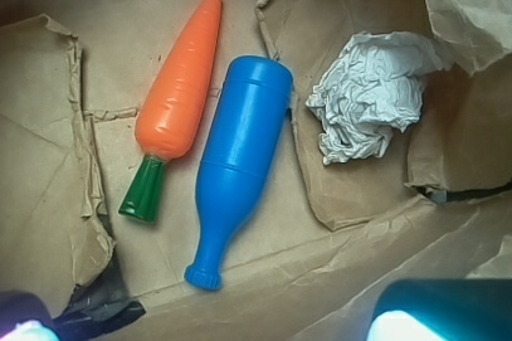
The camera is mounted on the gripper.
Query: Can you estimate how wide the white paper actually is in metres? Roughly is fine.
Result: The white paper: about 0.04 meters.
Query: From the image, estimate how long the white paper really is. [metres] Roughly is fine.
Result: It measures roughly 0.07 meters.
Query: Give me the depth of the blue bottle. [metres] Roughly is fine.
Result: Depth: 0.19 meters.
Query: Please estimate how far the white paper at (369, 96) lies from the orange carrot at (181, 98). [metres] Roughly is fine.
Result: About 0.09 meters.
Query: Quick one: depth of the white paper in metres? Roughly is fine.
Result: About 0.18 meters from the camera.
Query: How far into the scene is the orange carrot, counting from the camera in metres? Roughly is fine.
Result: Maybe 0.20 meters.
